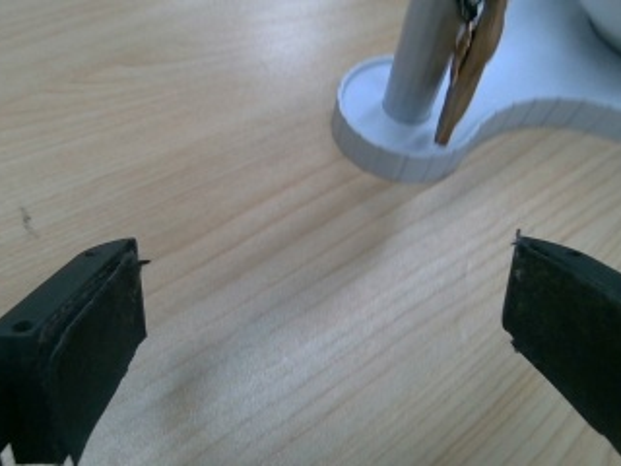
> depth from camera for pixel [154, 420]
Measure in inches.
Approx. 4.6 in
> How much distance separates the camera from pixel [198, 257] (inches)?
Approx. 5.7 in
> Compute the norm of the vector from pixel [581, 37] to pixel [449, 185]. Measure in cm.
Approx. 10.6 cm
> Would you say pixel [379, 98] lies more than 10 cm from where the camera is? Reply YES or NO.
YES
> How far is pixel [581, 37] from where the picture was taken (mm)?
Approx. 204 mm
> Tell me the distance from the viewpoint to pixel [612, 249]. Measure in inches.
Approx. 6.4 in
